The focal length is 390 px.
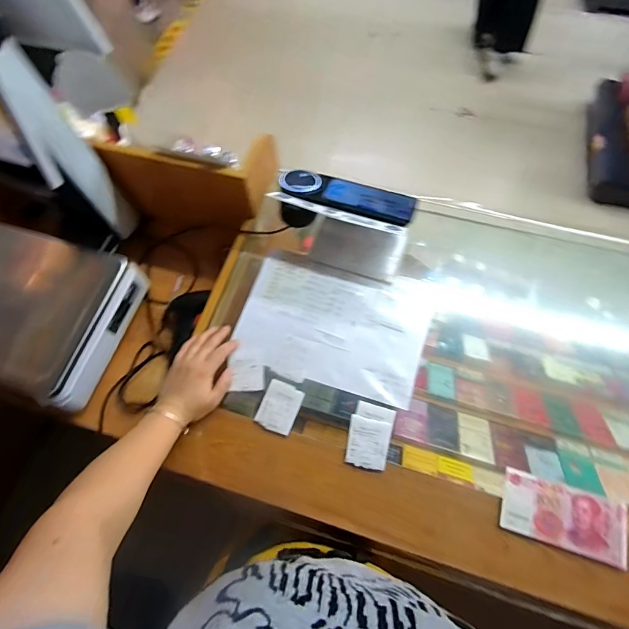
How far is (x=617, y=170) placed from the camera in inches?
72.33

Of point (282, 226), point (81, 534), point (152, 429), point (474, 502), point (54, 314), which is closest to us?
point (81, 534)

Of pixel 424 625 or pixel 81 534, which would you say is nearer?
pixel 424 625

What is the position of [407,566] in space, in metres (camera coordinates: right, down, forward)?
(0.125, 0.339, 0.520)

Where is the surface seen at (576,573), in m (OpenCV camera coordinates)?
(0.335, 0.330, 0.494)

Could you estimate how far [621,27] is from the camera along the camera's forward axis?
1.865m

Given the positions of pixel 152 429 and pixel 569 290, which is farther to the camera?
pixel 569 290

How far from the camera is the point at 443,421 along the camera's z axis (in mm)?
694

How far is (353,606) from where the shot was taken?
29.9 centimetres

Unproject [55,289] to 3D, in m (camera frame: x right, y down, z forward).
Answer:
(-0.783, -0.077, 1.171)

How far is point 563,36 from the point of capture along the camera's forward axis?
2.062 meters

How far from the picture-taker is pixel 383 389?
589 mm

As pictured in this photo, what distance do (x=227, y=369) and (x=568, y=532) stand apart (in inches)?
20.43

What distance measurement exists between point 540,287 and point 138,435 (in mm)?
1111

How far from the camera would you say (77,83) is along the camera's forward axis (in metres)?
0.578

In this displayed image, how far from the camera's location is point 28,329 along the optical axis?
1.195 metres

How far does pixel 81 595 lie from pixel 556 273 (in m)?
1.217

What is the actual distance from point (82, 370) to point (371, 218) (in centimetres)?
54.6

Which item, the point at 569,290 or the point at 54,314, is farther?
the point at 54,314

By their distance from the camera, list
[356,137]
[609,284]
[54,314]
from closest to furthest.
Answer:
[609,284], [54,314], [356,137]

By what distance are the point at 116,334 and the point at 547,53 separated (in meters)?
2.621

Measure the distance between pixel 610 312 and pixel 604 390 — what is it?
0.297m

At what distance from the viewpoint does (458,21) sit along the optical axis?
224.4 centimetres
